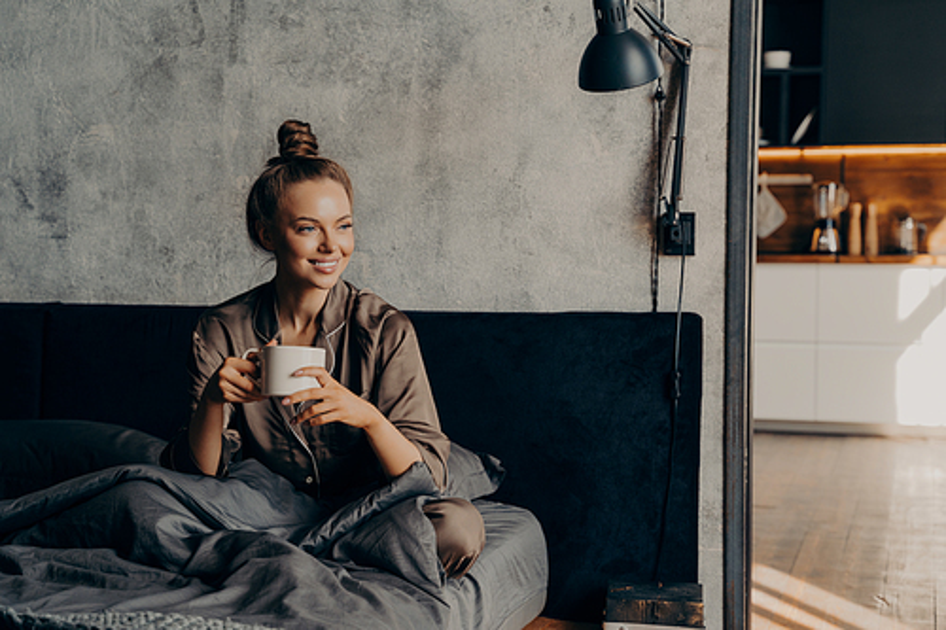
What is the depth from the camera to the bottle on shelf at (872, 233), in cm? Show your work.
Edge pixels: (871, 202), (871, 257)
True size across the line of sight: about 32.8 cm
Apparent size = 257 - 202 = 55 px
Focal length: about 880 px
Depth = focal length * true size / apparent size = 880 * 32.8 / 55 = 524.8 cm
